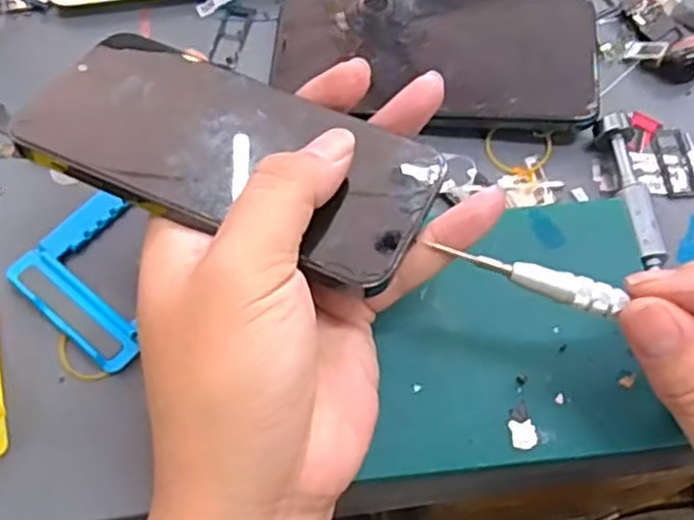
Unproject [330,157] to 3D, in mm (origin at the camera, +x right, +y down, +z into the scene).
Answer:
(-5, -33, 238)

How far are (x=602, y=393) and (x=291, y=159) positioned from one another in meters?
0.15

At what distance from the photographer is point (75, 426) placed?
0.941 feet

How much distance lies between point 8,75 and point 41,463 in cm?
19.6

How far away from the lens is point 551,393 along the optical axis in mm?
272

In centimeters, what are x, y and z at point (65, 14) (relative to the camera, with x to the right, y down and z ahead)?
(-14.7, -12.7, 38.3)

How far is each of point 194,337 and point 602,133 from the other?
222 millimetres

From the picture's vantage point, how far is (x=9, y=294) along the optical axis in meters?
0.31

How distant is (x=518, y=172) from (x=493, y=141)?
0.067ft

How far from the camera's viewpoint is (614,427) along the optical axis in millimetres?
263

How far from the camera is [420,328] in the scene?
28.5cm

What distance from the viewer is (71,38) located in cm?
37.8

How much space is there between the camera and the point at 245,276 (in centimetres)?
20.6

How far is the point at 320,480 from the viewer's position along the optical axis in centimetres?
22.4

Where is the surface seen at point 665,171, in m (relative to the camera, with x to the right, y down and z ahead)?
(0.149, -0.040, 0.336)

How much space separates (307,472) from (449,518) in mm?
769

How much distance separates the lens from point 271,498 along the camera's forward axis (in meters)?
0.21
